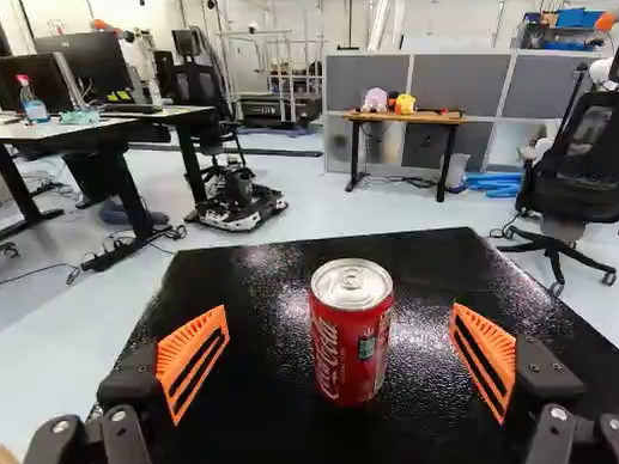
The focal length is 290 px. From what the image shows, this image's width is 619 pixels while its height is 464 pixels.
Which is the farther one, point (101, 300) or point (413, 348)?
point (101, 300)

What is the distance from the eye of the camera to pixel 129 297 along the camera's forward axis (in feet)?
5.240

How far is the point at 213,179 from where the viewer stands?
9.419 ft

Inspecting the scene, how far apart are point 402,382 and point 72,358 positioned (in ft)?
5.060

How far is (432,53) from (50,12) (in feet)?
22.343

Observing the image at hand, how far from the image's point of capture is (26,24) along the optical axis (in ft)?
17.293

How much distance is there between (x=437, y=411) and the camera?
0.204 metres

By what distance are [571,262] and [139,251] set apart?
2810mm

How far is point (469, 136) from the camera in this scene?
275.0cm

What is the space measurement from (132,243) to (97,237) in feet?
1.578

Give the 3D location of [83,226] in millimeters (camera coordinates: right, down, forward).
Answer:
(-1745, -34, 2391)

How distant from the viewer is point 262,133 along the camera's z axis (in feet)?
17.723

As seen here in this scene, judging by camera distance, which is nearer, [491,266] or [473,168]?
[491,266]

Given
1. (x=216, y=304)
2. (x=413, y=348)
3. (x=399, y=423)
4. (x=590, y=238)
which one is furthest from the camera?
(x=590, y=238)

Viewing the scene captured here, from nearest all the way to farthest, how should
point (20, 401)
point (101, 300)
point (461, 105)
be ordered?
point (20, 401)
point (101, 300)
point (461, 105)

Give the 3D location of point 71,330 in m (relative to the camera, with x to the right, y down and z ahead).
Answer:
(-1.104, 0.464, 1.398)

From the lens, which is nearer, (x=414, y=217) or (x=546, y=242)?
(x=546, y=242)

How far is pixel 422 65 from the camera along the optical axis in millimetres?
2594

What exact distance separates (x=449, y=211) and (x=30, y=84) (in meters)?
2.877

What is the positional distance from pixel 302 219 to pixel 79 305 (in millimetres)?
1459

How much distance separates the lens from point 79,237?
87.78 inches

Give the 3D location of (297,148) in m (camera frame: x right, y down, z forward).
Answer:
(-0.152, -1.208, 4.328)

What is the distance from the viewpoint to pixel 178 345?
14.1 centimetres
